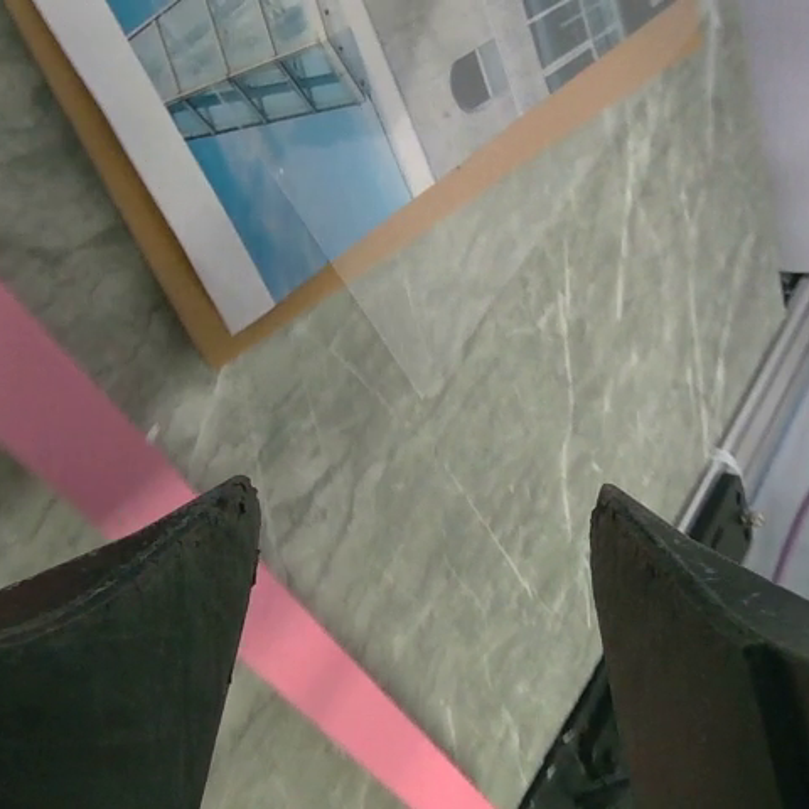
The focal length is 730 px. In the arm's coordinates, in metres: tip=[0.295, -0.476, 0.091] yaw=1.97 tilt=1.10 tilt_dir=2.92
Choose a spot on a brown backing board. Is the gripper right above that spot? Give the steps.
Brown backing board: at (666, 41)
Where the gripper would land: (231, 457)
Gap right in the image ≈ 0.222 m
Gap up in the image ≈ 0.176 m
Image right, in the arm's axes = (cos(yaw), sin(yaw)) = (cos(1.97), sin(1.97)) = (-0.389, 0.921)
Image up, in the arm's axes = (-sin(yaw), cos(yaw)) = (-0.921, -0.389)
Move = gap right · image right + gap up · image up = 0.222 · (-0.389, 0.921) + 0.176 · (-0.921, -0.389) = (-0.248, 0.136) m
Goal = tip + move = (0.295, -0.476) + (-0.248, 0.136) = (0.047, -0.340) m
Distance to move = √((-0.248)² + 0.136²) = 0.283 m
Lined up (within 0.02 m)? 0.283 ≥ 0.02, so no
